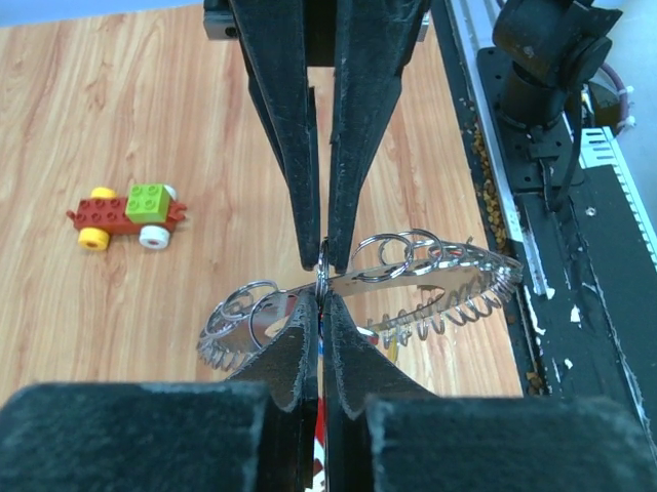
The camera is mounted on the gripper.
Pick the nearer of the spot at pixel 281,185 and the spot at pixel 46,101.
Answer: spot at pixel 281,185
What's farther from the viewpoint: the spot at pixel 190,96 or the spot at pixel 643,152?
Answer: spot at pixel 190,96
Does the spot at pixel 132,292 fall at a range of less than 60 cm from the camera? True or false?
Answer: true
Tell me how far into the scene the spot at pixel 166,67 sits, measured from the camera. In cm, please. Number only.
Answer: 56.6
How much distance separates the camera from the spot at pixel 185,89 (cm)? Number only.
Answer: 54.5
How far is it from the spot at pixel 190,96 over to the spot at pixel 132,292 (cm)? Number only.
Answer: 25.4
